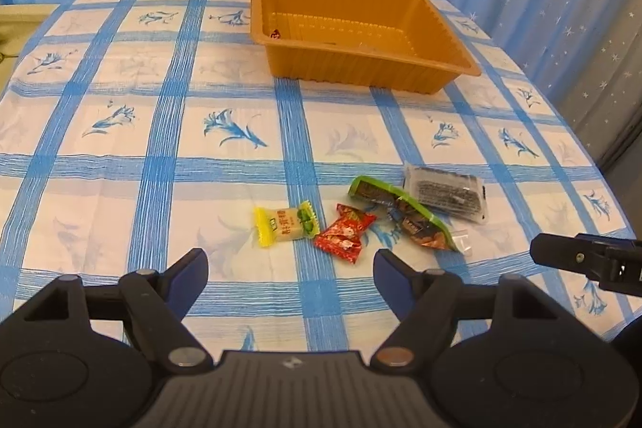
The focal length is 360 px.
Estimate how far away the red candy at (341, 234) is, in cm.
27.5
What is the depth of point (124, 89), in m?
0.343
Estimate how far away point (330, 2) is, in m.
0.487
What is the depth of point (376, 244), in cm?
27.1
